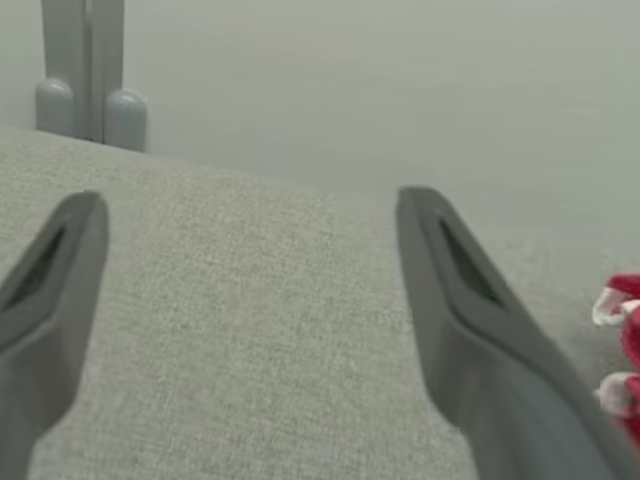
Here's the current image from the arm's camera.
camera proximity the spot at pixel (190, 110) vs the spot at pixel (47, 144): The spot at pixel (47, 144).
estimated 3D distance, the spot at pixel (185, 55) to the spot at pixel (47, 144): 11 in.
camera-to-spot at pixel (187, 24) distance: 24 in.
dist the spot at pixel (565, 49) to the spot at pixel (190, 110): 13 in.
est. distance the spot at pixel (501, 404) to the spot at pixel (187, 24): 23 in.
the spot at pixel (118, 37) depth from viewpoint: 25 in.
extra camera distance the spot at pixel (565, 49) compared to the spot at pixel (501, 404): 20 in.
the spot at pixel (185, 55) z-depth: 25 in.
